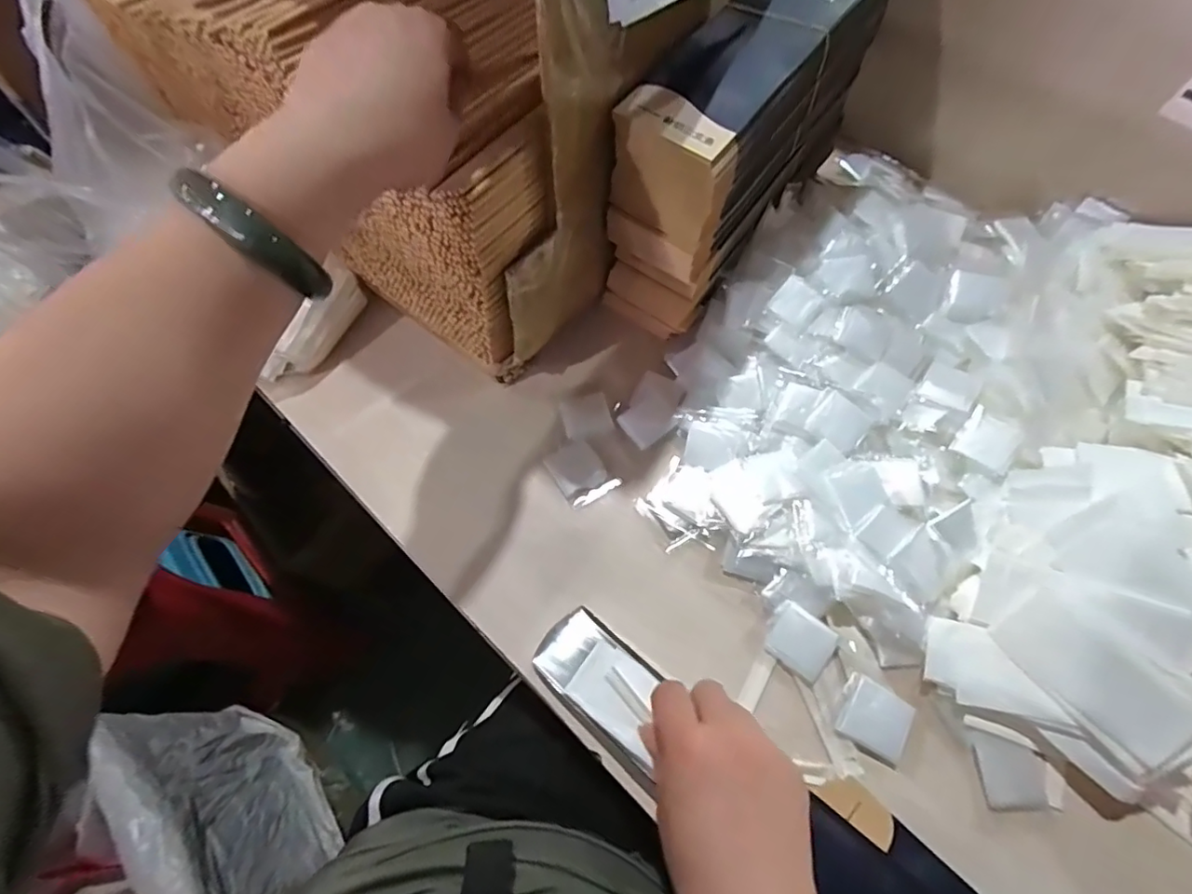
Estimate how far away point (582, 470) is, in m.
0.455
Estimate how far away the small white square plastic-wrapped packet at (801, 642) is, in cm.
38.7
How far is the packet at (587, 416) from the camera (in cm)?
47.9
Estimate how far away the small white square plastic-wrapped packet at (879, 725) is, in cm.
36.5
